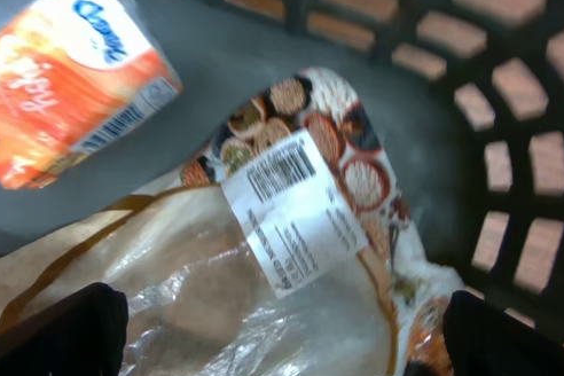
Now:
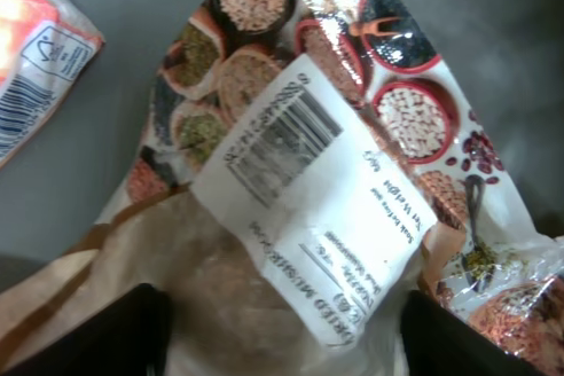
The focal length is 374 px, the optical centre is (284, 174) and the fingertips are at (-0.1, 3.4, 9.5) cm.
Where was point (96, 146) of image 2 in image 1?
[160, 153]
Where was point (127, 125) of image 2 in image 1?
[184, 144]
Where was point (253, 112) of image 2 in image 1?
[270, 151]
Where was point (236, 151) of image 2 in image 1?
[254, 169]
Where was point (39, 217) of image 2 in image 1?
[109, 192]
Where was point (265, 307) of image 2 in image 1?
[242, 259]
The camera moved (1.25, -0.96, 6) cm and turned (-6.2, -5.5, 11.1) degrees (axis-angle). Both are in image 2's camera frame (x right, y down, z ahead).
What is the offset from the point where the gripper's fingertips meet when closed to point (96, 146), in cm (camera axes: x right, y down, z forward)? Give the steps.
In image 1: (160, 153)
Lens distortion: small
With the camera's turn undone = (160, 153) rotated by (6.2, 5.5, -11.1) degrees = (192, 134)
Shift in x = 192 - 96 = 96 px
Pixels from centre = 192 - 284 = -92 px
Depth = (focal length * move right - pixels from centre * move ahead) / shift = (374 * 1.25 - (-92) * 6) / 96 = (467.5 - (-552)) / 96 = 1019.5 / 96 = 10.6 cm
Right of the camera = (x - centre x) * depth / focal length = (96 - 284) * 10.6 / 374 = -5.3 cm
Down from the camera = (y - centre y) * depth / focal length = (146 - 174) * 10.6 / 374 = -0.8 cm
From the fingertips = (right, down, depth) - fingertips = (-5.3, -0.8, 10.6) - (-0.1, 3.4, 9.5) = (-5.2, -4.2, 1.1) cm
Between the fingers? no
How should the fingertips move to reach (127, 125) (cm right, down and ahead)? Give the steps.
In image 1: (184, 144)
Lens distortion: small
With the camera's turn undone = (184, 144) rotated by (6.2, 5.5, -11.1) degrees = (213, 120)
Shift in x = 213 - 127 = 86 px
Pixels from centre = 213 - 284 = -71 px
Depth = (focal length * move right - pixels from centre * move ahead) / shift = (374 * 1.25 - (-71) * 6) / 86 = (467.5 - (-426)) / 86 = 893.5 / 86 = 10.4 cm
Right of the camera = (x - centre x) * depth / focal length = (127 - 284) * 10.4 / 374 = -4.4 cm
Down from the camera = (y - centre y) * depth / focal length = (125 - 174) * 10.4 / 374 = -1.4 cm
From the fingertips = (right, down, depth) - fingertips = (-4.4, -1.4, 10.4) - (-0.1, 3.4, 9.5) = (-4.3, -4.8, 0.9) cm
Between the fingers? no
